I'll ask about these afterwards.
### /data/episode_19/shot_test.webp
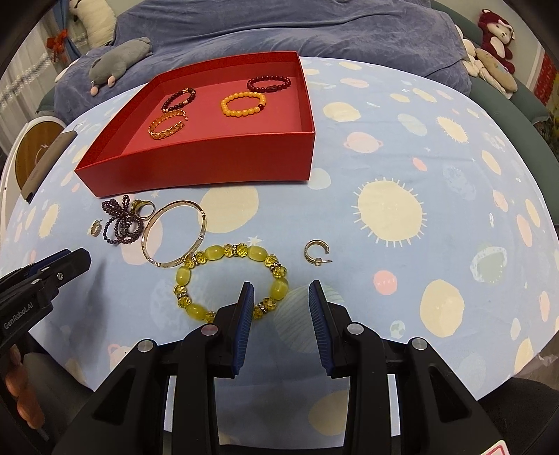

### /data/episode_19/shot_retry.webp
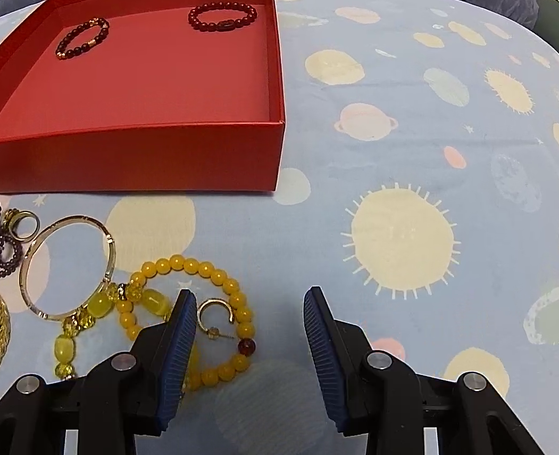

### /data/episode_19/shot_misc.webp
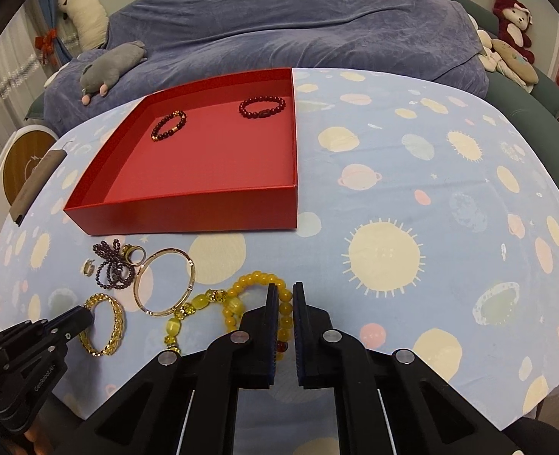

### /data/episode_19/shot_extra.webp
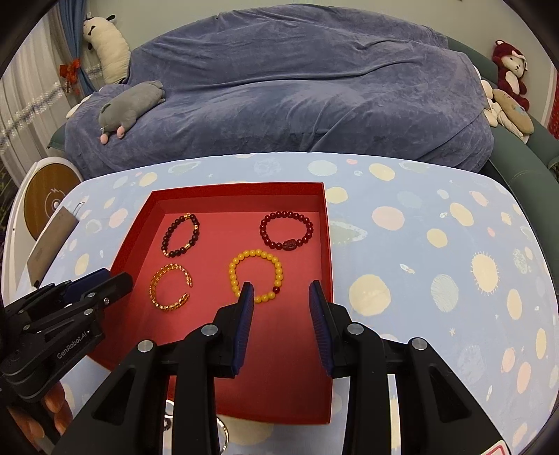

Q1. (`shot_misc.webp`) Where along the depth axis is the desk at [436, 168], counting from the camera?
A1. 0.218 meters.

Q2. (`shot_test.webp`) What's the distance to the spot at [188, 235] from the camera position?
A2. 0.161 meters.

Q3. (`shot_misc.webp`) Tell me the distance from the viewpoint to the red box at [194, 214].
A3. 0.172 meters.

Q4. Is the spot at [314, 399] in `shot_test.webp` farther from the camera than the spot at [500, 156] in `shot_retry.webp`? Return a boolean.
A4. False

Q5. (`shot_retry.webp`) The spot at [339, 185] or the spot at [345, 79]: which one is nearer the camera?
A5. The spot at [339, 185].

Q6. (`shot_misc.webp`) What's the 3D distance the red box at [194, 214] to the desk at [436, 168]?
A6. 0.254 meters.

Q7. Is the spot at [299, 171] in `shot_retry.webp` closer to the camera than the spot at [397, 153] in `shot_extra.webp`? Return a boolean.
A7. True

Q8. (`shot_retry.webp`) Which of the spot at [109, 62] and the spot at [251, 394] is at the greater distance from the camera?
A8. The spot at [109, 62].

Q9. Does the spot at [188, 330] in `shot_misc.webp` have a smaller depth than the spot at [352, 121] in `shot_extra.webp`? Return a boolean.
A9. True

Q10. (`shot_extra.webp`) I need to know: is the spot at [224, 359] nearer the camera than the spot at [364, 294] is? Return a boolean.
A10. True

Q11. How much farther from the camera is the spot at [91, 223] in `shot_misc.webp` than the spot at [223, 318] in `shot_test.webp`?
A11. 0.100 meters.

